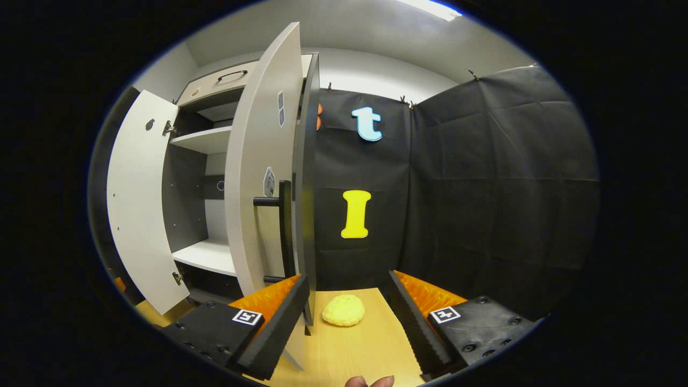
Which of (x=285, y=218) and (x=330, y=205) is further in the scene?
(x=330, y=205)

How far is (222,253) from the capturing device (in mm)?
495

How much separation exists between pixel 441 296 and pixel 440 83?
7.431ft

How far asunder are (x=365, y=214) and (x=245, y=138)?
0.923 m

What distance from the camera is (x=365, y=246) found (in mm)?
1012

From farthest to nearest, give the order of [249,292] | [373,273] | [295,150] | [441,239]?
[373,273], [441,239], [295,150], [249,292]

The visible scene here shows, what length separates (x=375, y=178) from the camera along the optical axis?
1.015 metres

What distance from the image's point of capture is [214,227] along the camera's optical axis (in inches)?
24.31

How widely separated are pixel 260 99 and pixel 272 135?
0.068 meters

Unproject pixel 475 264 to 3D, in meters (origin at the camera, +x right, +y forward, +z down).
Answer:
(0.615, 0.571, 0.355)

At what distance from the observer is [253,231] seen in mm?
148

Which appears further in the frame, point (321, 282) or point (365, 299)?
point (321, 282)

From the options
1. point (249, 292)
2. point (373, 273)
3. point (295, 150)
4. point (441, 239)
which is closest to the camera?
point (249, 292)

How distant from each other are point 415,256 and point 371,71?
66.27 inches

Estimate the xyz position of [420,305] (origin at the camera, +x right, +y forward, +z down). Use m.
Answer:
(0.046, 0.079, 0.075)

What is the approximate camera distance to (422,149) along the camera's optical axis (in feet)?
3.236

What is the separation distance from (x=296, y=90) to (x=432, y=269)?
1110 millimetres

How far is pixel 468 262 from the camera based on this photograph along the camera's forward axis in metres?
0.617

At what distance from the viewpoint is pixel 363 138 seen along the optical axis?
986 millimetres

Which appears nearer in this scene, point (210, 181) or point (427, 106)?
point (210, 181)

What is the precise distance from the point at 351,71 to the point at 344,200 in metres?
1.204

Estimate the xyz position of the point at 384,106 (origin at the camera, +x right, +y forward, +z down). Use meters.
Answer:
(0.281, 1.042, -0.743)

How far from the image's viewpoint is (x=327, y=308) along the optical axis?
1.722 ft
